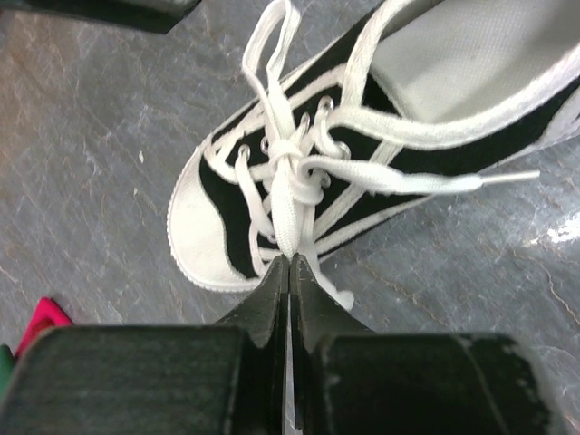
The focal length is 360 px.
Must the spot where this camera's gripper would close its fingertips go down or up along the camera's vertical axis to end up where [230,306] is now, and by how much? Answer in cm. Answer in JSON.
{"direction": "down", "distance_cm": 4.2}

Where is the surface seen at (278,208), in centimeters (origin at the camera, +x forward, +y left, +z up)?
(13.8, 0.6, 0.4)

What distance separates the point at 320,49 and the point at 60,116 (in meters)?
0.239

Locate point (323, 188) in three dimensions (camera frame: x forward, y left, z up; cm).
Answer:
(13.9, -1.1, 1.2)

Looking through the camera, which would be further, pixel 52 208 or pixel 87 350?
pixel 52 208

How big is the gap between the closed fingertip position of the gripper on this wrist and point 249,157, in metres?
0.058

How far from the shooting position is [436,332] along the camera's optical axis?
18.9 cm

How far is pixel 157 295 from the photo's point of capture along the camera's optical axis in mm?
275

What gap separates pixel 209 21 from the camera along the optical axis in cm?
22.8

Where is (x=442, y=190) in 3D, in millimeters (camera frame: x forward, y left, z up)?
(121, -50, 10)

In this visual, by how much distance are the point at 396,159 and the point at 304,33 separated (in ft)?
0.417

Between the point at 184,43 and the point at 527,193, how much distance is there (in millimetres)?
225

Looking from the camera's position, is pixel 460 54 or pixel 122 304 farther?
pixel 122 304

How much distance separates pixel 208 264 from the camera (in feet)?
0.655

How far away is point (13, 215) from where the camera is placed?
0.348 m

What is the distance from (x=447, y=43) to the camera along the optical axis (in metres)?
0.140

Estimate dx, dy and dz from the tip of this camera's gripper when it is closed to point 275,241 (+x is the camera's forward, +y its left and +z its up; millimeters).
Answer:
(18, 8, 8)

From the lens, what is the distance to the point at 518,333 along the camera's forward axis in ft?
0.567

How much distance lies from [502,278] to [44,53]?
1.252 ft

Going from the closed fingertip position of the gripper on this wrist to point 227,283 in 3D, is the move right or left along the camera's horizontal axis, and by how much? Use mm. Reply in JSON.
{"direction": "left", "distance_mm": 36}

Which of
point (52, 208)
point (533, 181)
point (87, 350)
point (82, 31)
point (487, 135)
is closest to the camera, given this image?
point (87, 350)

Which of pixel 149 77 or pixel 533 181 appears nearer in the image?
pixel 533 181

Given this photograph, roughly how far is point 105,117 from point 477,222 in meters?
0.273

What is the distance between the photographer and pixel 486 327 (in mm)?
179

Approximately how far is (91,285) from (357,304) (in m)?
0.236

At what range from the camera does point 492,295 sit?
176 mm

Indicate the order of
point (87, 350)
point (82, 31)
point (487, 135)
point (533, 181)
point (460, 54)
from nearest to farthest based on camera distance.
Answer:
point (87, 350) → point (487, 135) → point (460, 54) → point (533, 181) → point (82, 31)
